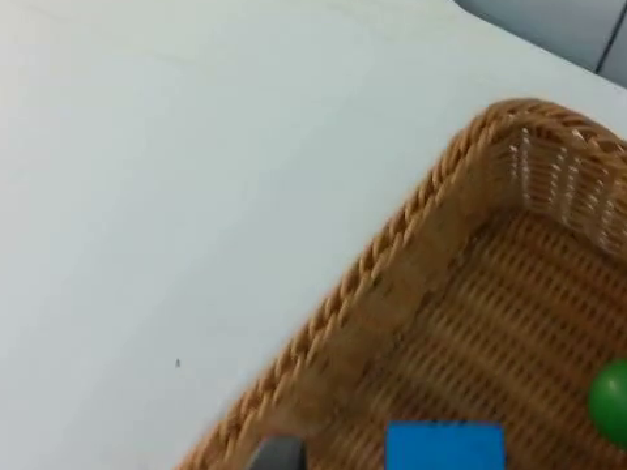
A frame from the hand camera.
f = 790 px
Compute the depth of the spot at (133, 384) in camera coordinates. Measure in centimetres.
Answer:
42.9cm
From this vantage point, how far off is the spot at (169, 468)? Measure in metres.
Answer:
0.412m
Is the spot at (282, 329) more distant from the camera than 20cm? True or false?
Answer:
true
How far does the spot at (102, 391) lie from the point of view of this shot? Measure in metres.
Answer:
0.430m
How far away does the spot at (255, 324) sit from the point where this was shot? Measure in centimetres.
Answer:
43.6cm
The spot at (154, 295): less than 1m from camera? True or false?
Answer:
true
